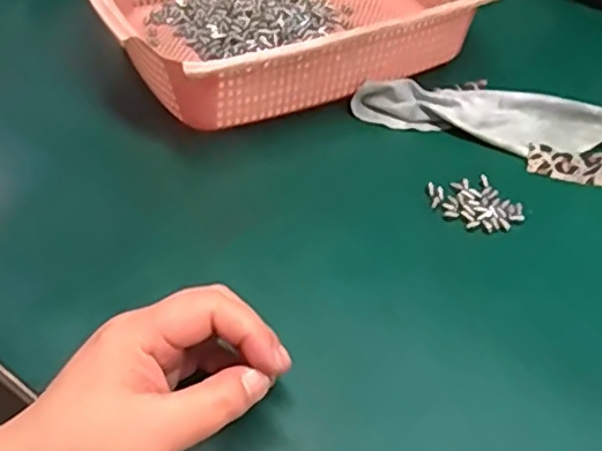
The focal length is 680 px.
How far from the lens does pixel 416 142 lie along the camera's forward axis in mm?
493

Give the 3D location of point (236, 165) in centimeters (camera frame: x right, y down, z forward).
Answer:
(-4.7, -4.4, 50.1)

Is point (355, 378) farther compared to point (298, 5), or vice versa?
point (298, 5)

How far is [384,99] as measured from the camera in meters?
0.506

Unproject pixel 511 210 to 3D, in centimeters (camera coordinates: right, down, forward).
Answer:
(13.8, -1.0, 44.3)

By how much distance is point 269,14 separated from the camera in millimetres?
560

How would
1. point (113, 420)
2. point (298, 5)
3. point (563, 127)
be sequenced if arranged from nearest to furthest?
point (113, 420) → point (563, 127) → point (298, 5)

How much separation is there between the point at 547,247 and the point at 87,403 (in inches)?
11.35

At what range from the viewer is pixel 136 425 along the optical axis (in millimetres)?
276

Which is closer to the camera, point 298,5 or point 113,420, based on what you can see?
point 113,420

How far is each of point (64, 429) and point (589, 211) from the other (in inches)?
13.63

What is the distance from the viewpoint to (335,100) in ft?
1.647

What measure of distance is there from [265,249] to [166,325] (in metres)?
0.165

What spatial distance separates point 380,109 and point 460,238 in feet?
0.427

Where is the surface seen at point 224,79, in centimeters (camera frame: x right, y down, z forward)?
(-4.8, -9.3, 43.3)

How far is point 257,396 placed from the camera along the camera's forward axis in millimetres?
304

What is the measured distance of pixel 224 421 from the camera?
0.293 meters

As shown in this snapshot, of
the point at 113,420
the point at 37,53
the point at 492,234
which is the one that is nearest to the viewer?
the point at 113,420

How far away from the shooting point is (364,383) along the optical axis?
370mm

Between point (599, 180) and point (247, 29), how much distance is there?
29.1 centimetres

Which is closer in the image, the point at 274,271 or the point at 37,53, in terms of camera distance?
the point at 274,271

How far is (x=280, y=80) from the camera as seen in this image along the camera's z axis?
457mm
